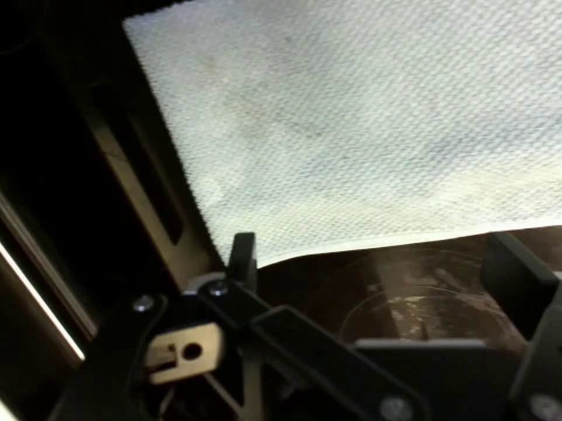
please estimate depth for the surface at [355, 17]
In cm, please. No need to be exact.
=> 26
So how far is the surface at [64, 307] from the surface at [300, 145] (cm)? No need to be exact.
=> 35
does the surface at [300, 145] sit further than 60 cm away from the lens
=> No
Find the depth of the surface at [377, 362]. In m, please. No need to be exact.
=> 0.09
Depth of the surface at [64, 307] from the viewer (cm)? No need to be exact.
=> 49
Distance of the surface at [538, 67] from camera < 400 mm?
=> Yes
